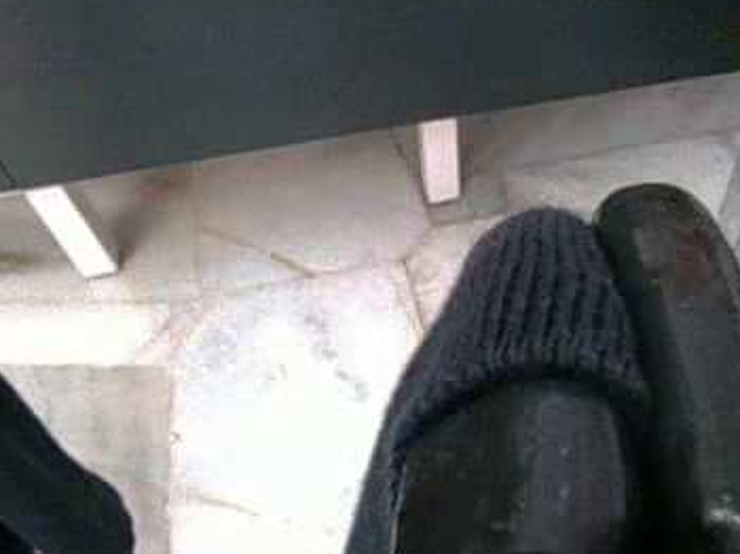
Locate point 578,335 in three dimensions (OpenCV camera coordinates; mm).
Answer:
(16, 4, 63)

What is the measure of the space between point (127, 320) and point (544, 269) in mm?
926

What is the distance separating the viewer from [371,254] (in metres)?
0.956

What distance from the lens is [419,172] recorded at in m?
0.987

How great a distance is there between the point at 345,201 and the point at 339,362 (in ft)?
0.690

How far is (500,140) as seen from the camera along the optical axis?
102.6cm

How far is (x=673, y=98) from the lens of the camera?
1032mm

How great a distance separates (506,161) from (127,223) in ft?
1.453

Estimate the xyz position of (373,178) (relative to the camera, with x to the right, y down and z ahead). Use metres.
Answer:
(0.007, -0.115, 1.020)

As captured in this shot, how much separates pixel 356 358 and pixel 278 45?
337 mm

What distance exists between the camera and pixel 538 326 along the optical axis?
0.064m

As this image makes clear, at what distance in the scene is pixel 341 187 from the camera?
1.021 metres

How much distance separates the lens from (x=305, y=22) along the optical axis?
0.658m

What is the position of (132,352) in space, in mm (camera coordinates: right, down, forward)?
(-243, 78, 931)

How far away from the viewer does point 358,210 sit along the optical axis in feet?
3.266

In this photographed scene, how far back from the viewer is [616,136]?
1.006 meters

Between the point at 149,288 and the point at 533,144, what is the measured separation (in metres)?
0.467

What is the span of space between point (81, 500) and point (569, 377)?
2.053 ft
